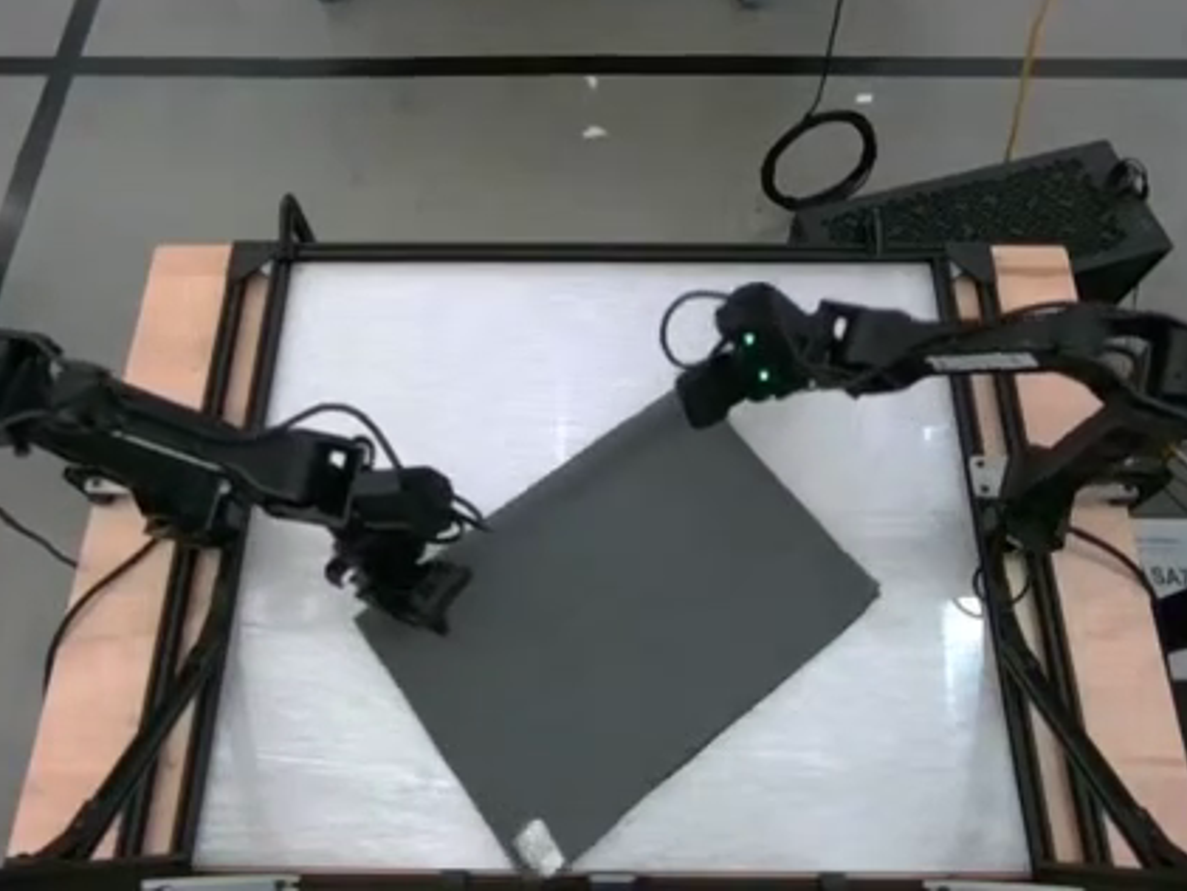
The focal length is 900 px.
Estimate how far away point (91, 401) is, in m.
0.688
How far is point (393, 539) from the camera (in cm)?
86.9
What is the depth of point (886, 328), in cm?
80.8
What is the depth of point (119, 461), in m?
0.825
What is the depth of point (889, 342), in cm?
79.8
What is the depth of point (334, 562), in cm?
93.7
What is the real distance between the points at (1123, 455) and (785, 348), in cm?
30.3
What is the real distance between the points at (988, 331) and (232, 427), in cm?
63.7
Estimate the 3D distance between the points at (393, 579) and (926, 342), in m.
0.543
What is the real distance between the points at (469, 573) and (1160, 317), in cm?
62.7
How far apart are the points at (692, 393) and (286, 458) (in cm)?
40.0
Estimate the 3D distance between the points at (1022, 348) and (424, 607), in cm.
56.6
